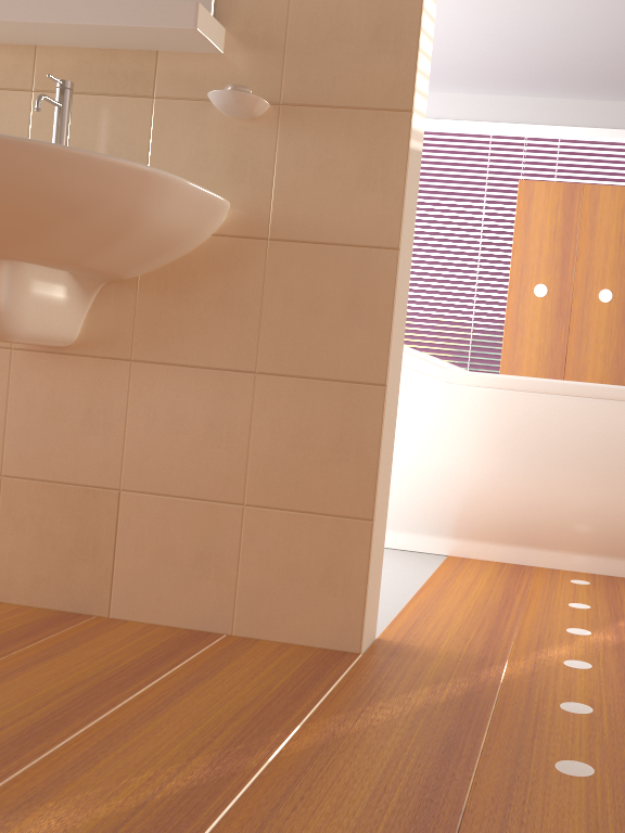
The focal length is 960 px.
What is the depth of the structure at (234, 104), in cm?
187.6
